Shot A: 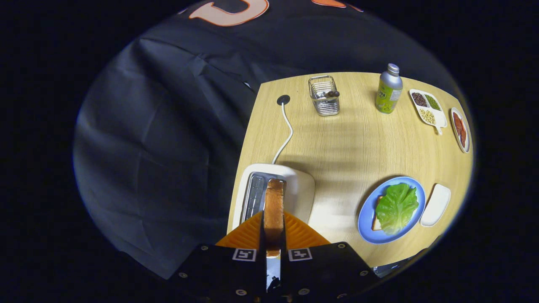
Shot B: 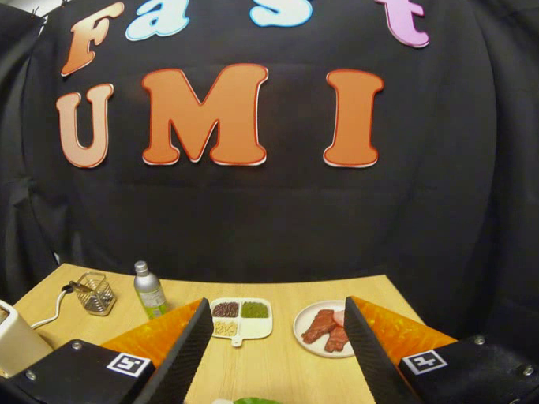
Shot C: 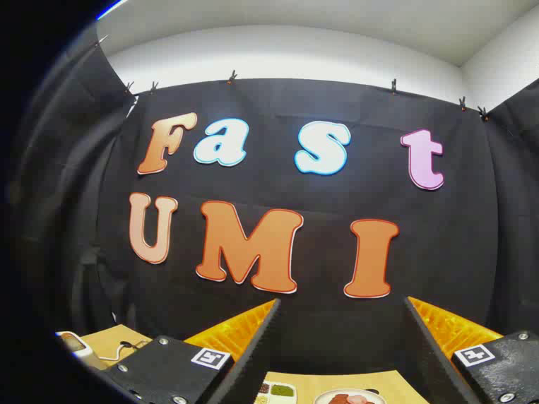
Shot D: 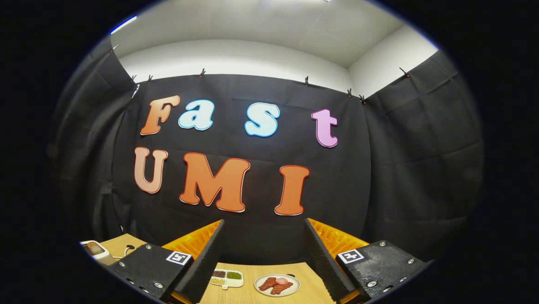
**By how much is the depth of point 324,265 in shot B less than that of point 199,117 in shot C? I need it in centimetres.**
25.2 cm.

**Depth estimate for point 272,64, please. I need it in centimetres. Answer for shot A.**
About 58.0 cm.

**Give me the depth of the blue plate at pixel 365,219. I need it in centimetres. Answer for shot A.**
About 24.0 cm.

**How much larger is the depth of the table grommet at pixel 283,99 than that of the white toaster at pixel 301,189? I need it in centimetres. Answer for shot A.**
About 26.3 cm.

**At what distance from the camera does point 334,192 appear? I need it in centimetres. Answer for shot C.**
About 72.7 cm.

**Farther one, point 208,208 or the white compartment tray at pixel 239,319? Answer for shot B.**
Point 208,208.

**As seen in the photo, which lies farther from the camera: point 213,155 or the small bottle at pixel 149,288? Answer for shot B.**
Point 213,155.

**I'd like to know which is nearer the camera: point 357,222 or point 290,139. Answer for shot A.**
Point 357,222.

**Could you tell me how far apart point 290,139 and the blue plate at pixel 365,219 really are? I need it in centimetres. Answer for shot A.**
About 34.0 cm.

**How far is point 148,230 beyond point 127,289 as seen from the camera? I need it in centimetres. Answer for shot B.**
About 12.7 cm.

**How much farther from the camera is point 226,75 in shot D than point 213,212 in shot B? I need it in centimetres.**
26.0 cm.

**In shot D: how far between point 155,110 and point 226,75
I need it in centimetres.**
About 59.6 cm.

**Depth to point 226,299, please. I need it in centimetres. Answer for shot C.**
About 71.1 cm.

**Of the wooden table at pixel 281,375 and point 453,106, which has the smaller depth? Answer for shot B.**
The wooden table at pixel 281,375.

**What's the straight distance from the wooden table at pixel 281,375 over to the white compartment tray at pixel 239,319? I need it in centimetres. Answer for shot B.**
About 19.2 cm.

